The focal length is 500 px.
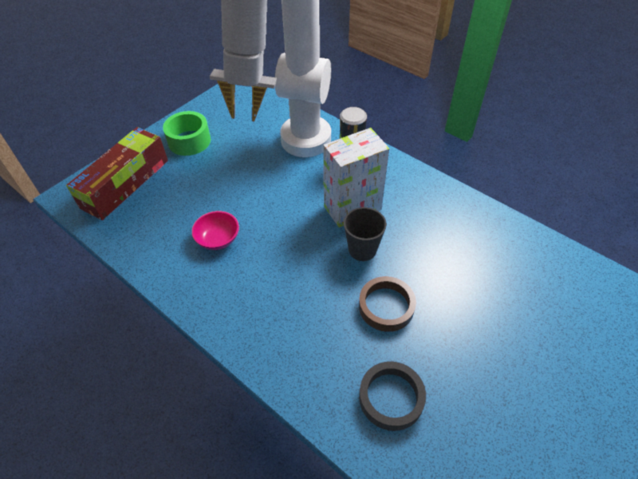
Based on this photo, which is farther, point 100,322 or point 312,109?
point 100,322

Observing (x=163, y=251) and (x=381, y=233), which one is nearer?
(x=381, y=233)

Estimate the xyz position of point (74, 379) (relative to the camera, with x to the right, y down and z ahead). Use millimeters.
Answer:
(-826, 473, 1699)

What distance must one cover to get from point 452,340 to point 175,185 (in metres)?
0.64

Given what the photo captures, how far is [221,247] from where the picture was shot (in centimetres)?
92.8

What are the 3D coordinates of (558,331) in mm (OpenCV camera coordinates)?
(401, 154, 840)

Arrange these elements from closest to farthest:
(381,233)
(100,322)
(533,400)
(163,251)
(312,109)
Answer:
(533,400) < (381,233) < (163,251) < (312,109) < (100,322)

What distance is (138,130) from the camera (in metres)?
1.07

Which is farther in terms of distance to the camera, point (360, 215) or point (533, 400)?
point (360, 215)

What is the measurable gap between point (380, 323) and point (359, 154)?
29.2 centimetres

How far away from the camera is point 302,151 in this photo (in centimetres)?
109.3

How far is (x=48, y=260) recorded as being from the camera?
6.594 ft

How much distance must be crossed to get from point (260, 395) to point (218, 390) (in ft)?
3.14

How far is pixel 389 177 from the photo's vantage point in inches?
42.10

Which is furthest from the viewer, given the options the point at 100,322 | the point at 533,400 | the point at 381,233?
the point at 100,322

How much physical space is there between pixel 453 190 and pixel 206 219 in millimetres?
505

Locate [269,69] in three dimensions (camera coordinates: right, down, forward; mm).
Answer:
(-279, -949, 2812)

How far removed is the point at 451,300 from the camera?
880 mm

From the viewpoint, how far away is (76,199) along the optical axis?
996 millimetres

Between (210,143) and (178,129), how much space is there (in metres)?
0.08

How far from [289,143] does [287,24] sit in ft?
0.85

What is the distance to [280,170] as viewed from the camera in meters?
1.09

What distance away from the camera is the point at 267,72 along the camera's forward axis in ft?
9.18
